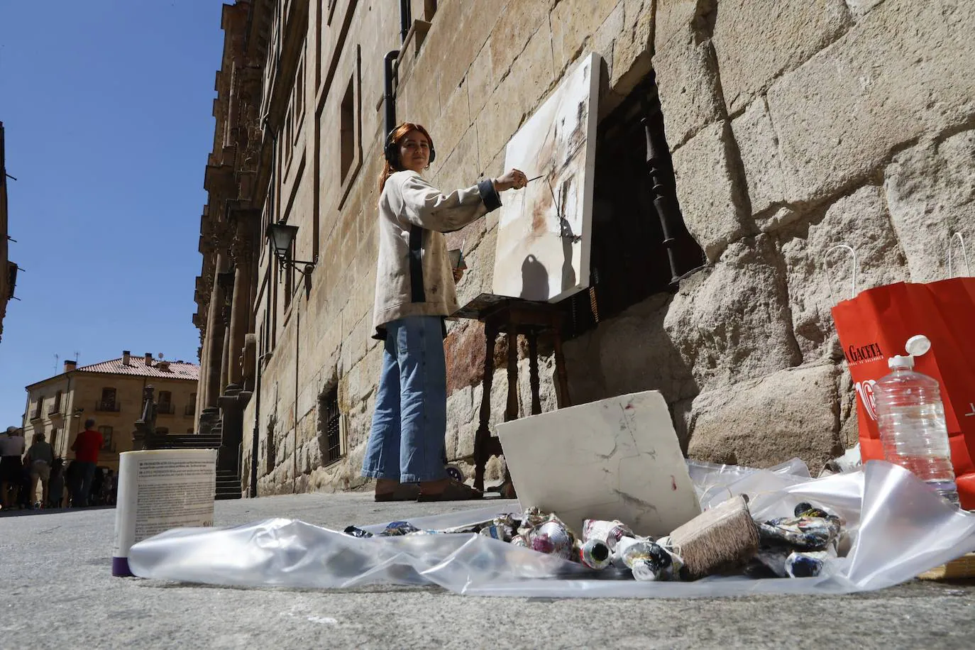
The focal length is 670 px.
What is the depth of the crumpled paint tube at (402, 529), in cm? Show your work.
Endpoints: (380, 533), (420, 529)
Real size ≈ 9.0 cm
Size in the image = sqrt((420 - 380)^2 + (533 - 529)^2) = 40 px
Distance from the camera = focal length * real size / size in the image = 670 * 9.0 / 40 = 150.8 cm
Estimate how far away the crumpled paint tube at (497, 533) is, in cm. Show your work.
Endpoints: (481, 529), (512, 538)
Real size ≈ 6.7 cm
Size in the image = sqrt((512 - 481)^2 + (538 - 529)^2) = 32 px
Distance from the camera = focal length * real size / size in the image = 670 * 6.7 / 32 = 140.3 cm
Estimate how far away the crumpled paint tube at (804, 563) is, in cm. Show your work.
Endpoints: (785, 560), (828, 560)
Real size ≈ 6.9 cm
Size in the image = 828 - 785 = 43 px
Distance from the camera = focal length * real size / size in the image = 670 * 6.9 / 43 = 107.5 cm
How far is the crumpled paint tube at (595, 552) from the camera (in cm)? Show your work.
Endpoints: (579, 554), (611, 554)
Real size ≈ 5.6 cm
Size in the image = 611 - 579 = 32 px
Distance from the camera = focal length * real size / size in the image = 670 * 5.6 / 32 = 117.2 cm
